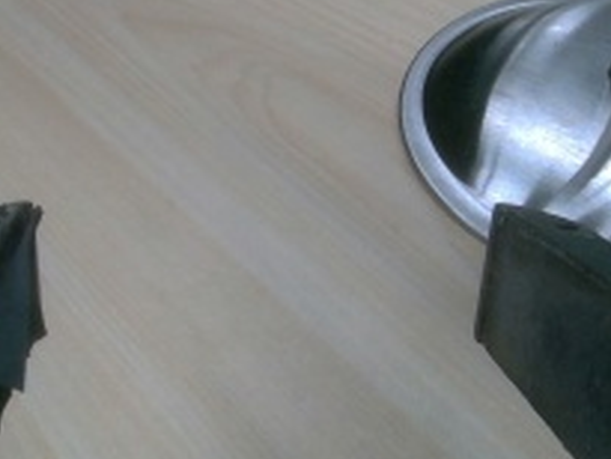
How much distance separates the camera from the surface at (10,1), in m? 0.306 metres
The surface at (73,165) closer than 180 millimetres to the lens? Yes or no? no
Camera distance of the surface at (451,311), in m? 0.205 metres
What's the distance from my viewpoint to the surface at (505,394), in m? 0.191 metres
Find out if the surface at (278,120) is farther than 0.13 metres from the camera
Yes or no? yes
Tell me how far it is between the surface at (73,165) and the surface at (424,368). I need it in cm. 14.7 centimetres
